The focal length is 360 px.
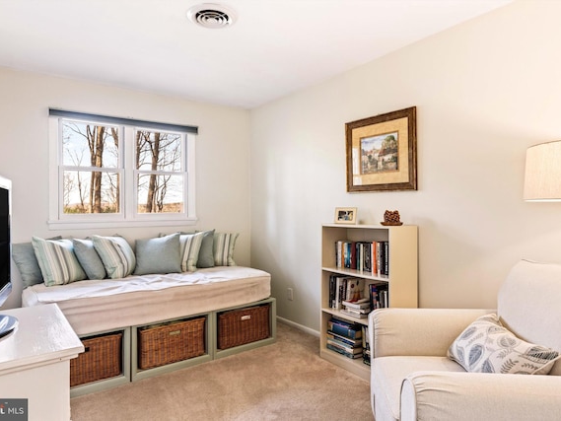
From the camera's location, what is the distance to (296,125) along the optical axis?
3679 millimetres

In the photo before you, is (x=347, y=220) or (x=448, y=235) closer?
(x=448, y=235)

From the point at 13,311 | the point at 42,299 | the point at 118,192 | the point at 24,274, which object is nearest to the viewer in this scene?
the point at 13,311

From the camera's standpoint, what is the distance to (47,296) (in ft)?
8.00

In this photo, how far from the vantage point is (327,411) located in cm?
220

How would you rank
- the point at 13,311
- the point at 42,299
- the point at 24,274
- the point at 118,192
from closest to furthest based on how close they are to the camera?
the point at 13,311, the point at 42,299, the point at 24,274, the point at 118,192

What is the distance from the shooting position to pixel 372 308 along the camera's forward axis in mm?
2727

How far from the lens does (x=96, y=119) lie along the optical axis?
333cm

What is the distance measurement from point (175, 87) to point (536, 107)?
9.47ft

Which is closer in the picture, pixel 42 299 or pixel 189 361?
pixel 42 299

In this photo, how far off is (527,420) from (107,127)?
370 cm

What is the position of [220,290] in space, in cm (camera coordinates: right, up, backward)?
(-50, -66, -302)

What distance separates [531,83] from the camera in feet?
6.79

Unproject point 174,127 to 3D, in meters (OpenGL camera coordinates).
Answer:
(-1.11, 0.86, -3.78)

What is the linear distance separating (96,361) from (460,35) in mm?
3254

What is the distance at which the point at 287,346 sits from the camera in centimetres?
324

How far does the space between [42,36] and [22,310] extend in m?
1.84

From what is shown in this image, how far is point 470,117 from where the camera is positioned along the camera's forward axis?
7.67 ft

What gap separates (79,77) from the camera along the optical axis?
3.19 metres

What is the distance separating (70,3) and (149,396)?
2.45 metres

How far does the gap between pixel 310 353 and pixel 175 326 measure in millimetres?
1140

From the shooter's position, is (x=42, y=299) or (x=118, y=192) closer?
(x=42, y=299)

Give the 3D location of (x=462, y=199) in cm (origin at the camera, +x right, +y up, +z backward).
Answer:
(118, 7, -238)
